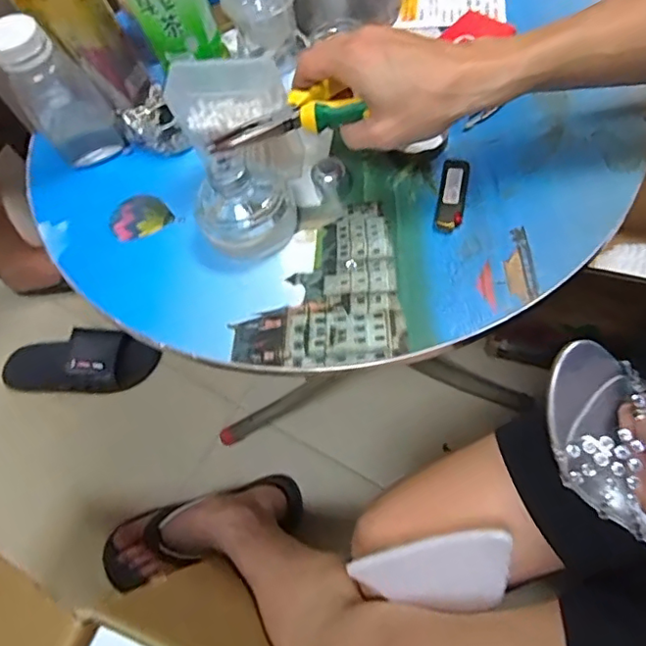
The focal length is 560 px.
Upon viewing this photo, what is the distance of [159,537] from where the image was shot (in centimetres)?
79.4

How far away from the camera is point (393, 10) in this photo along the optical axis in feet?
1.724

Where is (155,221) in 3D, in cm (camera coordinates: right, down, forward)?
(-13.9, -8.8, 48.9)

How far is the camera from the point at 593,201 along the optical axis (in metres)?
0.415

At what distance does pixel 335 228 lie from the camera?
0.454 m

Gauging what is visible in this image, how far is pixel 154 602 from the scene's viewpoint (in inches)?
23.33

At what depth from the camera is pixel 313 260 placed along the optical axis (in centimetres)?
44.3

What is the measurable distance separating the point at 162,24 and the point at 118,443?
68.5cm

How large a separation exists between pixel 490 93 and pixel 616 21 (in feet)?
0.340

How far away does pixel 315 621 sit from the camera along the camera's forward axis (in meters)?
0.512

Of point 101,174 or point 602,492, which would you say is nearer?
point 602,492

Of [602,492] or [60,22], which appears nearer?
[602,492]

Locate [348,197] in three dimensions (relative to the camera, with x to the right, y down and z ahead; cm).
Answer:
(2.2, -10.6, 46.4)

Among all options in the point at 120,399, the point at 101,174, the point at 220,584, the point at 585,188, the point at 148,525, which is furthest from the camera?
the point at 120,399

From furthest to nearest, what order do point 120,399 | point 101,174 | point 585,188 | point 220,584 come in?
1. point 120,399
2. point 220,584
3. point 101,174
4. point 585,188

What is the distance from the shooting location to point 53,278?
107.9 cm

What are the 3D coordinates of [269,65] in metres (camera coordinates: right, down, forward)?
(-0.041, -0.195, 0.414)

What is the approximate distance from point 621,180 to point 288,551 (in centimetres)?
49.5

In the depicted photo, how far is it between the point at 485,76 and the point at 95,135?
1.145 ft

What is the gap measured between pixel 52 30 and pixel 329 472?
2.127 ft

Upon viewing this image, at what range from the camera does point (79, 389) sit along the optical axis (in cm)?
98.2

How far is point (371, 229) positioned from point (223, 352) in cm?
14.6

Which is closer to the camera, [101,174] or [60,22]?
[60,22]
